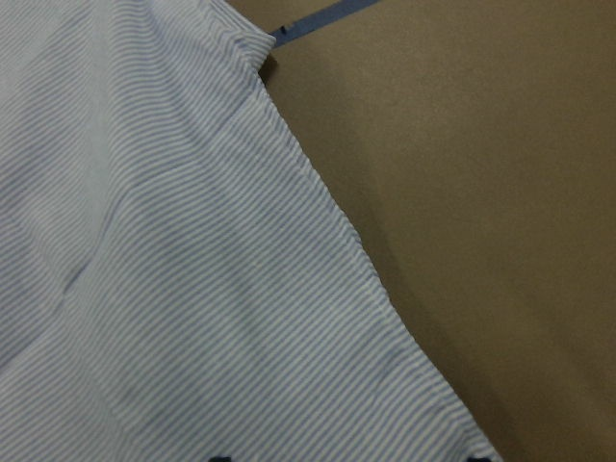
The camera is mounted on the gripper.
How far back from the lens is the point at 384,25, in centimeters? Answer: 21.1cm
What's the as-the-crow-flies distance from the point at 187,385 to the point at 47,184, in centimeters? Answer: 11.8cm
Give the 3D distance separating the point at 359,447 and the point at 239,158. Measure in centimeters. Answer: 11.7cm
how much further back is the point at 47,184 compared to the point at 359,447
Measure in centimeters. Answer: 5.7cm
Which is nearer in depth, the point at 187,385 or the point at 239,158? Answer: the point at 187,385
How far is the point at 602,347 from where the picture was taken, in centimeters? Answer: 15.5cm
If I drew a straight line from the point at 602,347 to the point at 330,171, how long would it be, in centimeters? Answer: 12.0cm
